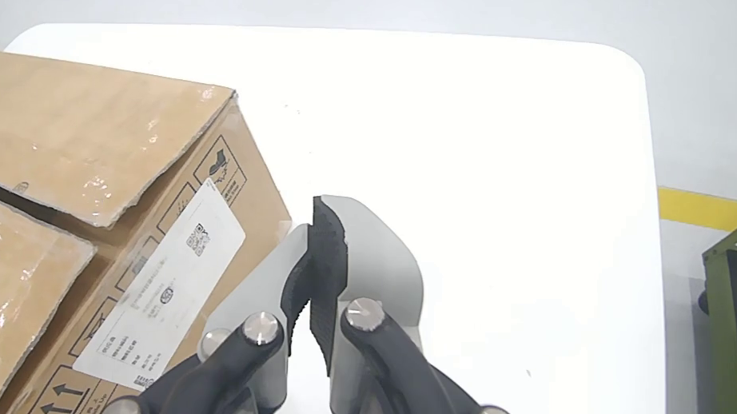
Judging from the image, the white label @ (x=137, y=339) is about 0.130 m long.
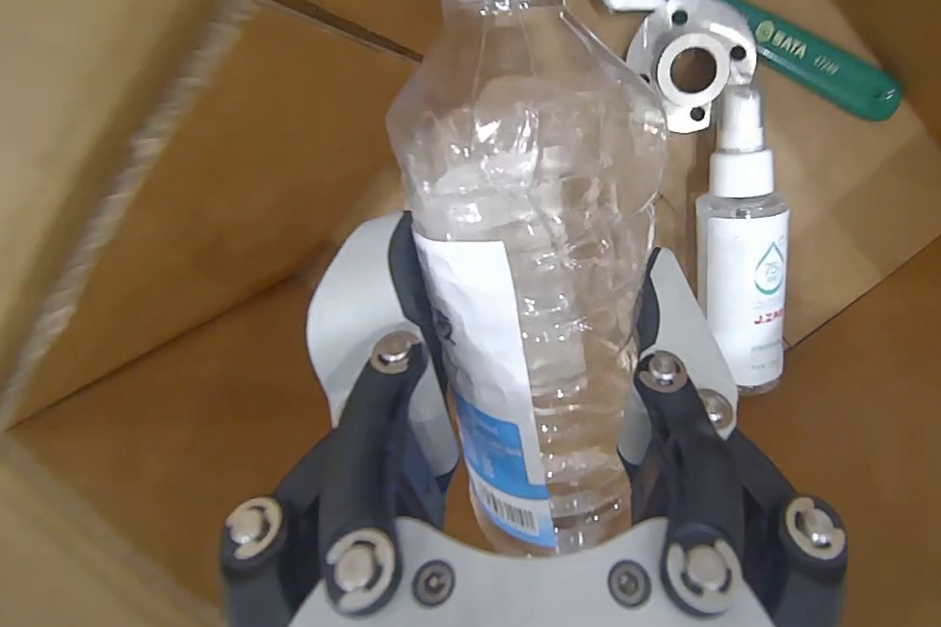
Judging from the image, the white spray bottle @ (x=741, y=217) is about 0.143 m long.
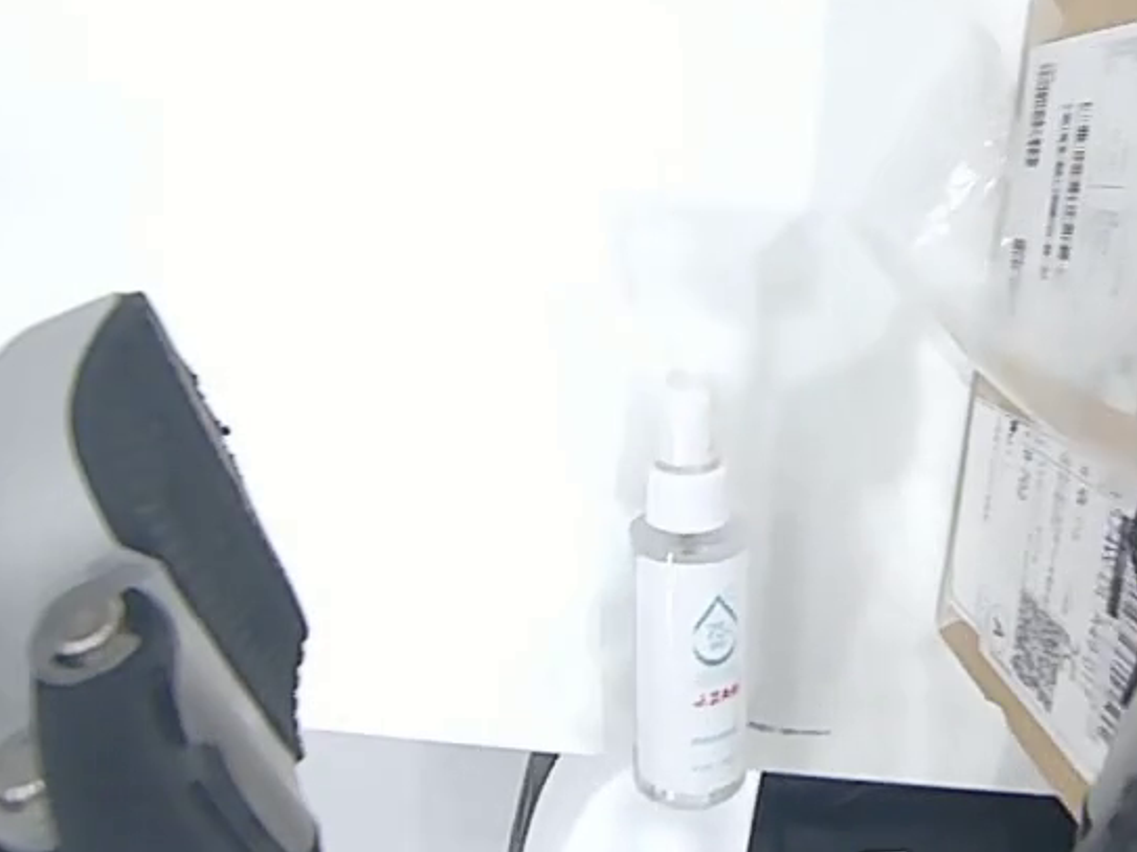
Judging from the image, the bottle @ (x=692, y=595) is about 0.142 m long.
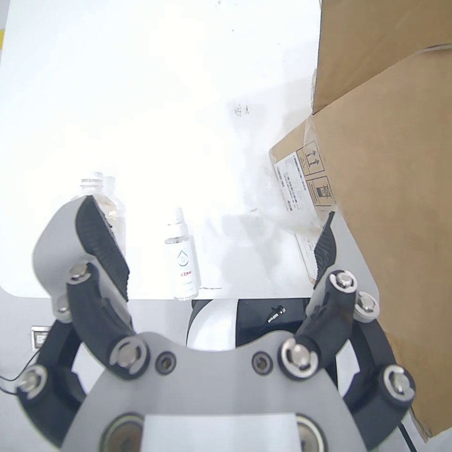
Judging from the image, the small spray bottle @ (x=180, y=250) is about 0.128 m long.
